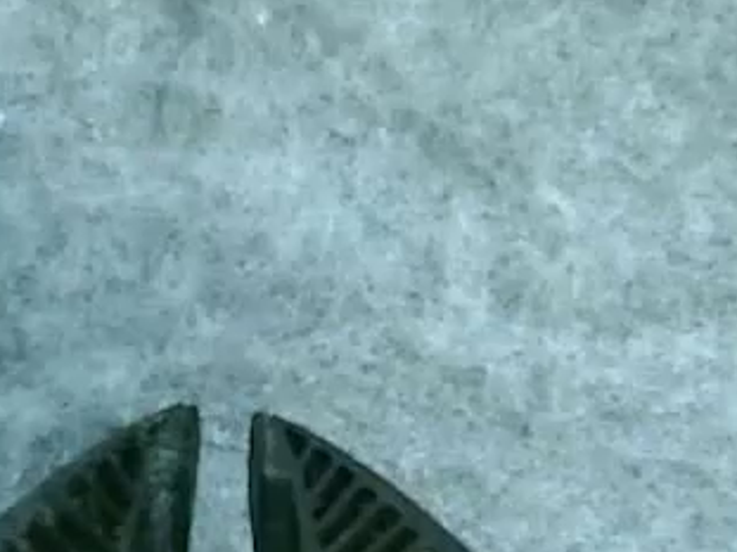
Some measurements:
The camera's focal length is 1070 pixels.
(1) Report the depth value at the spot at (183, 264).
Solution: 5.2 in
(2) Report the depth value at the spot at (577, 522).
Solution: 5.4 in
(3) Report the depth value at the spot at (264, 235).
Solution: 5.3 in
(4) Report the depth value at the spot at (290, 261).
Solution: 5.3 in
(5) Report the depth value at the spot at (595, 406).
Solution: 5.5 in
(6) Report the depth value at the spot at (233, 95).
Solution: 5.3 in
